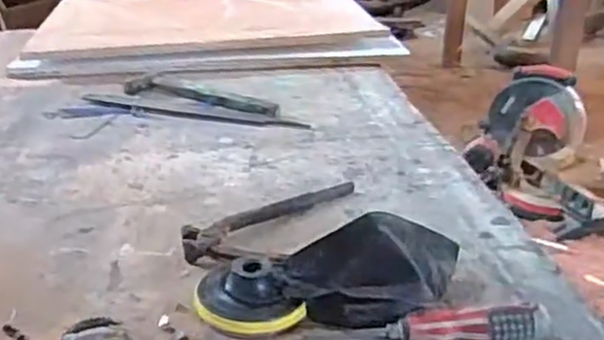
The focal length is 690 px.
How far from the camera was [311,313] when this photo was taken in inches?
21.45

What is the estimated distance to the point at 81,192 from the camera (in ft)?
2.467

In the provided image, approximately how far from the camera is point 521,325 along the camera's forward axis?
51.0 centimetres

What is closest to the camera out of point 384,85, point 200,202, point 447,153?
point 200,202

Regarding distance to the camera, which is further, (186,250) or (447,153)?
(447,153)

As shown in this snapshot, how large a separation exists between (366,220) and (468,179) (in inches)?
11.22

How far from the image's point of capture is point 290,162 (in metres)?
0.827

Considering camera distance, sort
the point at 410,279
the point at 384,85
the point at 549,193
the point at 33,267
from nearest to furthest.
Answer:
1. the point at 410,279
2. the point at 33,267
3. the point at 384,85
4. the point at 549,193

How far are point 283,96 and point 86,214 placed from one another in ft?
1.434

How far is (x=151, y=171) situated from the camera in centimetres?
80.2

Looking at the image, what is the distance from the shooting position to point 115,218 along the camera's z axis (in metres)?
0.695

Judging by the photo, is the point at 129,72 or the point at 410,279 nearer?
the point at 410,279

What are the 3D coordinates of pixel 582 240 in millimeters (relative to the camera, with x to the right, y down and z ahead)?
(903, 226, 2348)

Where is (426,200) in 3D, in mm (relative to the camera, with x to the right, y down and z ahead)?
(130, 32, 745)

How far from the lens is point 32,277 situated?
58.5 cm

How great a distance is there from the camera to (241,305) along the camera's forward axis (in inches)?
21.20

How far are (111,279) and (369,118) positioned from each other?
507mm

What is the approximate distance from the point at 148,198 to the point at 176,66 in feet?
1.799

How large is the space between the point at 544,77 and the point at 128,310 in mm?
2159

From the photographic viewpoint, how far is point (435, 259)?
1.893 feet

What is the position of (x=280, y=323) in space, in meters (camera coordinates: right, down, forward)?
(-0.018, 0.117, 0.531)

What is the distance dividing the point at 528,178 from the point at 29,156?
1.992 metres

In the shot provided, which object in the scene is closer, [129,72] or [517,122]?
[129,72]
